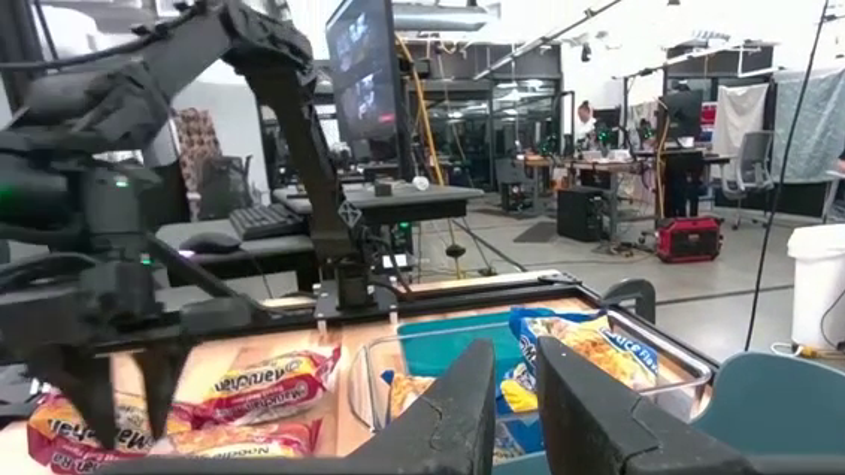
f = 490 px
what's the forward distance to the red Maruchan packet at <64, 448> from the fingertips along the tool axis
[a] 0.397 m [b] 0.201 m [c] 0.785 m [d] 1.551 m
[b]
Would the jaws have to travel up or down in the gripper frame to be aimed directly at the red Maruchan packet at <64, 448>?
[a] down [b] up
[a]
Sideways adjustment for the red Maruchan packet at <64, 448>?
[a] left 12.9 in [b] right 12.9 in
[a]
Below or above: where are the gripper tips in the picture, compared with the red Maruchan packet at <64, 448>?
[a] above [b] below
[a]
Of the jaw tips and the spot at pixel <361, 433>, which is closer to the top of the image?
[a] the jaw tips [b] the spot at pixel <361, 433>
[a]
